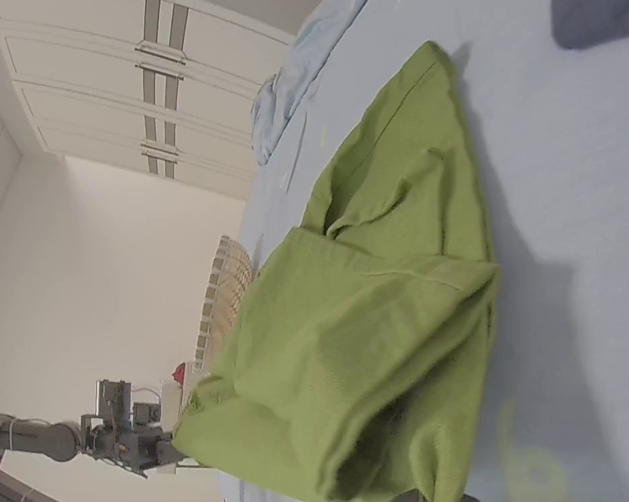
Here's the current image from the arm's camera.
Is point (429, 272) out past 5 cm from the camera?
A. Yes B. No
A. Yes
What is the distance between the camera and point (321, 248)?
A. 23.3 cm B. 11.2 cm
A. 23.3 cm
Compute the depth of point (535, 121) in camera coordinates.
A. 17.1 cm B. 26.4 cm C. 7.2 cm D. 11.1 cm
D. 11.1 cm
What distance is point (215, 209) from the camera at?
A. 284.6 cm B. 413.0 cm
A. 284.6 cm
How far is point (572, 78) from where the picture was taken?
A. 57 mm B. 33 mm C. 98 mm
C. 98 mm
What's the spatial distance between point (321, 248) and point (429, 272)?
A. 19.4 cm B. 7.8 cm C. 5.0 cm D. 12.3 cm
D. 12.3 cm
